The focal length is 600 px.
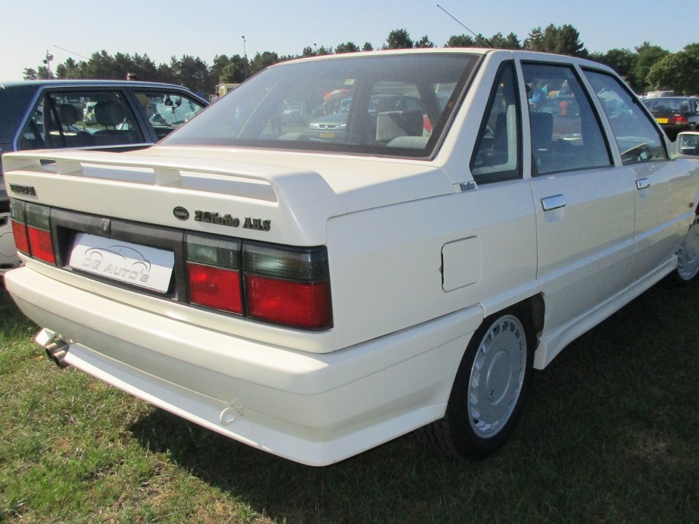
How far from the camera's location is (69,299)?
2.24 metres

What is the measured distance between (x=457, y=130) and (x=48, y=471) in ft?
6.74

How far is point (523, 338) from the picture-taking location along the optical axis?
2.57 m

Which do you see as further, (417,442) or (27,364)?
(27,364)

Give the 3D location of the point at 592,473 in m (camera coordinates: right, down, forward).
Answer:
(0.96, 0.84, 2.35)

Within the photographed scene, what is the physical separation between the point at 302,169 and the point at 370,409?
0.74 m

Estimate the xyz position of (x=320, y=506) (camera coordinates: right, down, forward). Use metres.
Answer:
(-0.11, 0.90, 2.20)

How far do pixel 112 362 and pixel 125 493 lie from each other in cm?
51

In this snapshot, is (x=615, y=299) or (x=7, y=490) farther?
(x=615, y=299)

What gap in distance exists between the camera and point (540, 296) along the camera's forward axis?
8.40 feet

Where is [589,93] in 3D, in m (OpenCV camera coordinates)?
(1.25, -0.88, 3.14)

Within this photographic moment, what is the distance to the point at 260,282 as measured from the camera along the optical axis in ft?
5.63

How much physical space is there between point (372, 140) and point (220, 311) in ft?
3.10

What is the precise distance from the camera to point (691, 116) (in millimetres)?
17232

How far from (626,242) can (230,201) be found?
2402 mm

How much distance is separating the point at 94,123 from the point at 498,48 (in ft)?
12.0

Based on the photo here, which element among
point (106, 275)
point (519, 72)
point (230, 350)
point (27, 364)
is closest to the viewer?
point (230, 350)

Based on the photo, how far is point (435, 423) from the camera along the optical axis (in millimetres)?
2263

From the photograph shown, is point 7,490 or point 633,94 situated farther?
point 633,94

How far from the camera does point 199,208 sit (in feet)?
5.84

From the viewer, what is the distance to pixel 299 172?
5.48 feet

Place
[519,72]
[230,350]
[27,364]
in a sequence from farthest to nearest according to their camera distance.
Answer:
[27,364] > [519,72] > [230,350]

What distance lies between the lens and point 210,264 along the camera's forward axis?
1.80 metres
